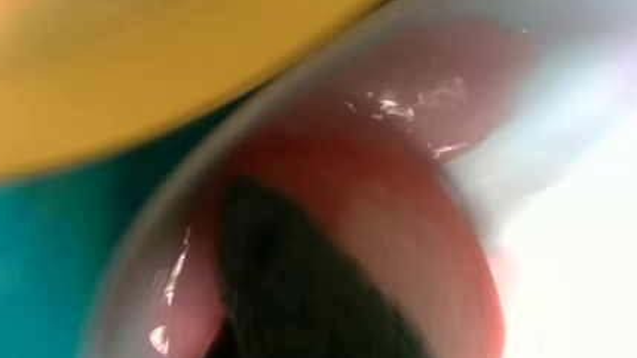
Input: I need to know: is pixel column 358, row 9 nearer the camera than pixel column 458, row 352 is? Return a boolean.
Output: true
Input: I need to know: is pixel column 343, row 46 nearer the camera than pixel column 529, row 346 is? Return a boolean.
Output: true
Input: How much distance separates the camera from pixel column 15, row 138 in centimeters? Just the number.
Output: 8.3
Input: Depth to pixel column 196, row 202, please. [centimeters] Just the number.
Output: 9.7
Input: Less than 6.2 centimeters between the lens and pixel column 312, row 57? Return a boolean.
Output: false
